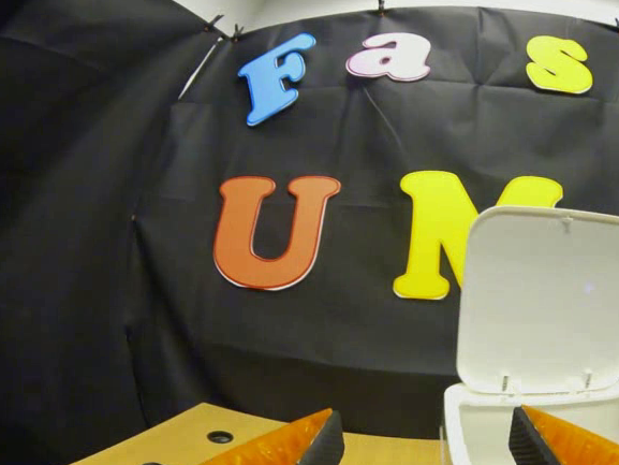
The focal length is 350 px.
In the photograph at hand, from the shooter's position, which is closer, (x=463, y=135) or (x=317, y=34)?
(x=463, y=135)

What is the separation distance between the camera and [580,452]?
0.065 metres

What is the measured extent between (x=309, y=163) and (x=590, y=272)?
2.145 ft

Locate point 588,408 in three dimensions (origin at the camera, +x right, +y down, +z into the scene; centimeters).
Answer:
(24.0, 18.4, 19.4)

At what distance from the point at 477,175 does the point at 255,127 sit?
1.875ft

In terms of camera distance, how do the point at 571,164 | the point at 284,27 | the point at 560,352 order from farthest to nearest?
the point at 284,27 > the point at 571,164 > the point at 560,352

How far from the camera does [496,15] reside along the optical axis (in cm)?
72.1

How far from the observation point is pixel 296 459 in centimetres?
9.7

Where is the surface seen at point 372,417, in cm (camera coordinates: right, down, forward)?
(10.0, 41.3, 58.5)

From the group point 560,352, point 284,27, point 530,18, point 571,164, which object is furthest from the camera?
point 284,27

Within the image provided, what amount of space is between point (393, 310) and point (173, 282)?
0.533m

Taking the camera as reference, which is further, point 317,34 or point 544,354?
point 317,34

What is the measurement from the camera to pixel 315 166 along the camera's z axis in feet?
2.557

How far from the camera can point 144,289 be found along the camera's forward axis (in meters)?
0.814

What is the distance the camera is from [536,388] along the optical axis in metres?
0.227

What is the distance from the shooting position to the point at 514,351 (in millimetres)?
241

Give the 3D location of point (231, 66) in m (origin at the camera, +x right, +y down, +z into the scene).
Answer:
(-0.303, -0.599, 0.981)

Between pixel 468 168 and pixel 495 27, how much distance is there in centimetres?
54.8

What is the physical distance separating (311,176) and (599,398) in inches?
27.86

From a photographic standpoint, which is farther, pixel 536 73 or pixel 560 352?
pixel 536 73

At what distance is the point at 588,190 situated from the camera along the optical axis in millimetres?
534

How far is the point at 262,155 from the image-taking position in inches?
33.03

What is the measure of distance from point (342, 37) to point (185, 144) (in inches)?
21.70
